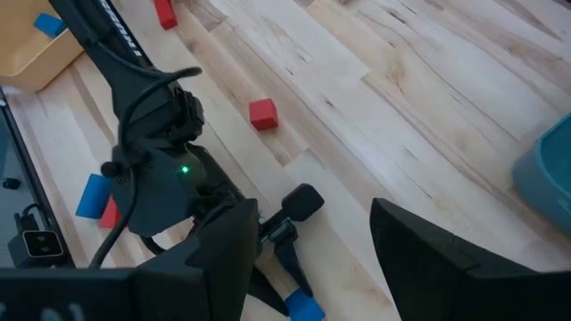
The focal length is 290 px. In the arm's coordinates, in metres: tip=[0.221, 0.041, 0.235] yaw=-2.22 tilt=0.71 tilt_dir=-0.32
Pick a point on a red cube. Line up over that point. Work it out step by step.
Red cube: at (263, 113)
Where the gripper would land: (355, 240)
Error right in the image ~ -0.104 m
Error up in the image ~ 0.157 m
Image right, in the arm's axes = (cos(yaw), sin(yaw)) = (cos(-2.22), sin(-2.22)) = (-0.605, -0.797)
Image up, in the arm's axes = (-sin(yaw), cos(yaw)) = (0.797, -0.605)
Move = error right * image right + error up * image up = -0.104 * (-0.605, -0.797) + 0.157 * (0.797, -0.605) = (0.188, -0.012) m
Target = tip + move = (0.221, 0.041) + (0.188, -0.012) = (0.409, 0.029) m
Length of the move = sqrt(0.188**2 + (-0.012)**2) = 0.188 m
Lined up already (within 0.02 m)? 0.188 >= 0.02, so no
